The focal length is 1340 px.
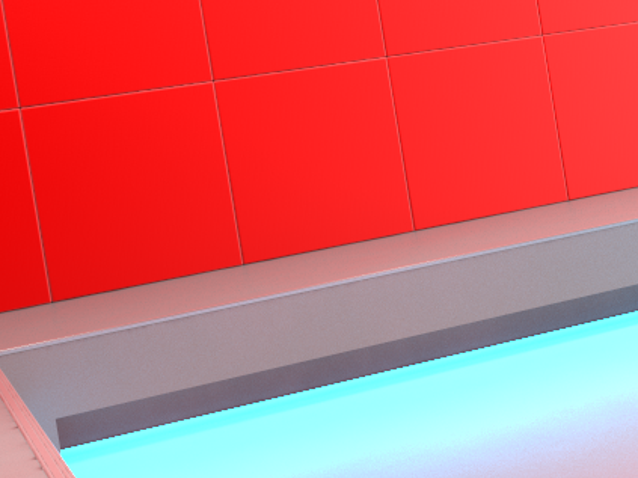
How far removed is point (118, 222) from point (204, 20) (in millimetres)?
581

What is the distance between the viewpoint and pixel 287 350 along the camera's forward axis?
112 inches

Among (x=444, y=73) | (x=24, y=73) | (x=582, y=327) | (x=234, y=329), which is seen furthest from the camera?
(x=444, y=73)

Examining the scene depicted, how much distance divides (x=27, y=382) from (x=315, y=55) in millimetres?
1374

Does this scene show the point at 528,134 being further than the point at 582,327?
Yes

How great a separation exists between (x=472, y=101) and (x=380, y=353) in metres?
1.01

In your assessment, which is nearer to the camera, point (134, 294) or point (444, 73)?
point (134, 294)

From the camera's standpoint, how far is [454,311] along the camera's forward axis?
2.97 metres

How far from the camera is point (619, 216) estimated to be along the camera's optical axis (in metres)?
3.24

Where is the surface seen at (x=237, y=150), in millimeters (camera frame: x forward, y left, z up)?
(3632, 217, 241)

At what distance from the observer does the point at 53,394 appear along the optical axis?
272cm

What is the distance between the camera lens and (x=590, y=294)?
307 cm

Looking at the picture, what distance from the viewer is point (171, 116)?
3.58 m

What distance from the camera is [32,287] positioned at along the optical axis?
11.4 ft

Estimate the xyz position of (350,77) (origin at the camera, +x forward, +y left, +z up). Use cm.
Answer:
(372, -9, 45)

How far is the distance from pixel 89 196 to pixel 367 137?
30.4 inches

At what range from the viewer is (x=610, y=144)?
13.0ft

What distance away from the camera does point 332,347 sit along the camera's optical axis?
2887 millimetres

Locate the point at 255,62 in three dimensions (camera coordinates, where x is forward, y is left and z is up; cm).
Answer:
(364, 17, 48)

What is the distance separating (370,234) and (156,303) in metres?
0.86

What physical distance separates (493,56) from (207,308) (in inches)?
56.9

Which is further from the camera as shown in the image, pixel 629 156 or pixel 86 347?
pixel 629 156

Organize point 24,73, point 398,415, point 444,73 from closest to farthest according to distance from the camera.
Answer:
point 398,415
point 24,73
point 444,73
